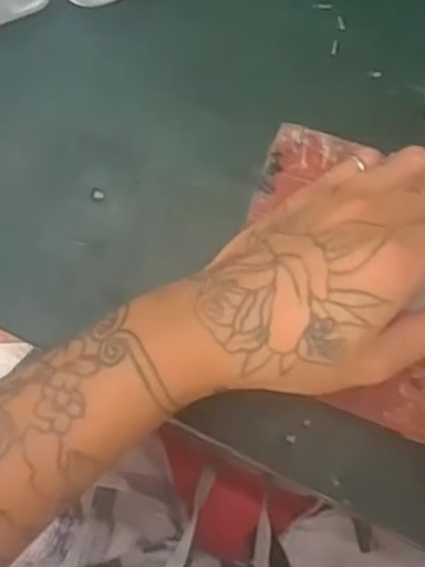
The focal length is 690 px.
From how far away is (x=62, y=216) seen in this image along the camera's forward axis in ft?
1.299

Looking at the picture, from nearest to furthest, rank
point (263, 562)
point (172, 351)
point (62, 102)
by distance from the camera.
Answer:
point (172, 351) < point (62, 102) < point (263, 562)

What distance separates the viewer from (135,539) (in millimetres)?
541

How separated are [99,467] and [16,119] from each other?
0.673 ft

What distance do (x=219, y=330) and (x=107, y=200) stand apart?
0.453 ft

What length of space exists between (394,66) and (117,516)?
37.8 centimetres

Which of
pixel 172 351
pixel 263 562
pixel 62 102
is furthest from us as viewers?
pixel 263 562

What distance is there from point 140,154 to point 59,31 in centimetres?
8.9

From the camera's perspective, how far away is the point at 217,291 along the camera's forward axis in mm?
303

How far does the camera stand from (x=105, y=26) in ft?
1.294

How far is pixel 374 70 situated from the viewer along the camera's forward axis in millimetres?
401

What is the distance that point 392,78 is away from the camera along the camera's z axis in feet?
1.313

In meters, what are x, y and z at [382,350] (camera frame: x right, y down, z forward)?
(0.072, 0.028, 0.301)

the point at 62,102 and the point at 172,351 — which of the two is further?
the point at 62,102

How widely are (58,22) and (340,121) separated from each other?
6.98 inches

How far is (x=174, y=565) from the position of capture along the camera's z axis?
0.507 metres

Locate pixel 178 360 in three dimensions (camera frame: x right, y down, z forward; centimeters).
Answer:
(-1.5, 3.2, 29.5)

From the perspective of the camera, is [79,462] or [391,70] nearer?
[79,462]

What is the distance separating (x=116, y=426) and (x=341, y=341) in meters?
0.102

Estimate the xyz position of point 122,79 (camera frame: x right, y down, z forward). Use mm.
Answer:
(-53, -120, 392)

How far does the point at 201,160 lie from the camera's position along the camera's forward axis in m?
0.399

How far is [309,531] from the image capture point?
60.1 cm
